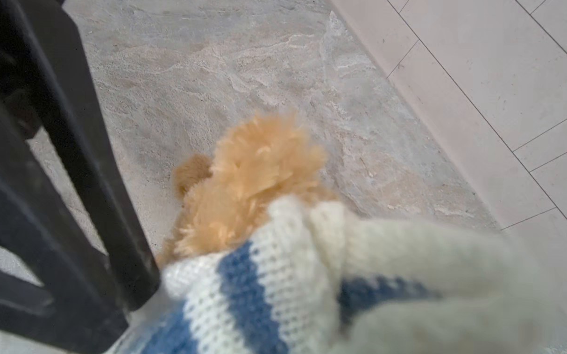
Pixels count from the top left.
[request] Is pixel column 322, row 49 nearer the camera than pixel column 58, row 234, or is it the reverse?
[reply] pixel column 58, row 234
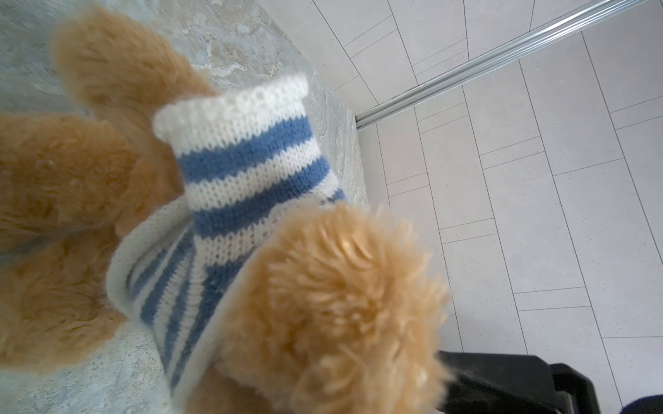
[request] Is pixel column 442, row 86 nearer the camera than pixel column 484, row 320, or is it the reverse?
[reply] pixel column 484, row 320
